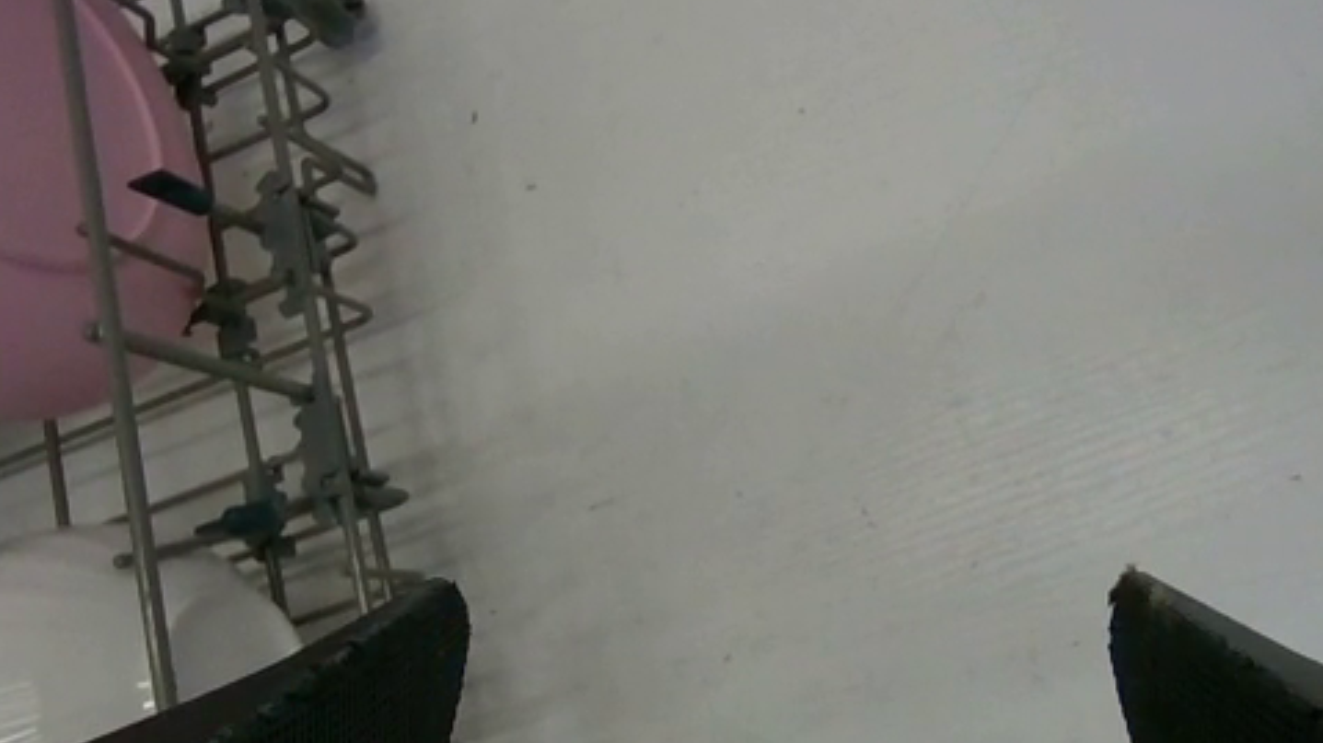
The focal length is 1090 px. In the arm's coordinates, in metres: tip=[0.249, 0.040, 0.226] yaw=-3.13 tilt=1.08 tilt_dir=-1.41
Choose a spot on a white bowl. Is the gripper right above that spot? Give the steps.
White bowl: at (17, 650)
Spot straight below the gripper: (971, 626)
Offset right in the image ≈ -0.225 m
Offset up in the image ≈ -0.008 m
Image right, in the arm's axes = (cos(yaw), sin(yaw)) = (cos(-3.13), sin(-3.13)) = (-1.000, -0.012)
Image up, in the arm's axes = (-sin(yaw), cos(yaw)) = (0.012, -1.000)
Move = offset right × image right + offset up × image up = -0.225 × (-1.000, -0.012) + (-0.008) × (0.012, -1.000) = (0.225, 0.011) m
New position = tip + move = (0.249, 0.040) + (0.225, 0.011) = (0.474, 0.051) m
Length of the move = √(0.225² + 0.011²) = 0.225 m
Lined up (within 0.02 m)? 0.225 ≥ 0.02, so no
